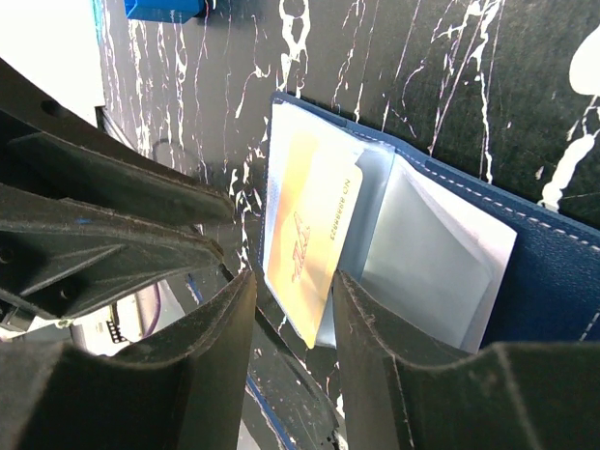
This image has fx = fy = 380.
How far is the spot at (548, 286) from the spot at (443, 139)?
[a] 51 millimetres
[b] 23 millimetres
[a]
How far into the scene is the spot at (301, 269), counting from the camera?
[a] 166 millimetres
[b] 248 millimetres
[a]
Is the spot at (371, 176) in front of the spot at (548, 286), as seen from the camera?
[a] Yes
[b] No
[b]
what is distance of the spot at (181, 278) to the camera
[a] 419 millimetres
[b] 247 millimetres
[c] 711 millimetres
[a]
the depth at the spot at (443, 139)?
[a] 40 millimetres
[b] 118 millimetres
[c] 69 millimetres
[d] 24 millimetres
[b]
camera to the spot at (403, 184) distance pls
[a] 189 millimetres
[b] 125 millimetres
[b]
